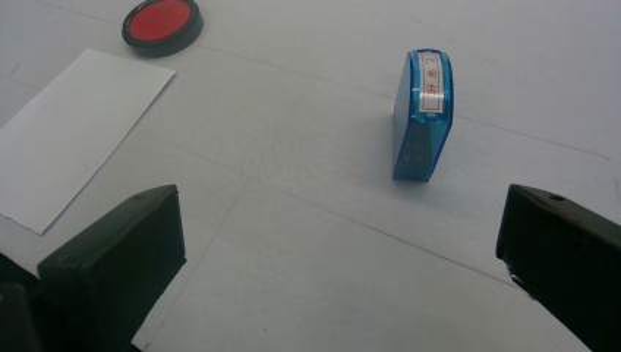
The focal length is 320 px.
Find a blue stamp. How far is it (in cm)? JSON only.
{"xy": [422, 113], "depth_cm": 14.1}
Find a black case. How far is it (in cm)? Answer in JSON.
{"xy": [160, 25], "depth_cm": 27.0}
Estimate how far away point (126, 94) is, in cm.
25.1
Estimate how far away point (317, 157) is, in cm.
20.2
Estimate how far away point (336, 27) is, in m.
0.259
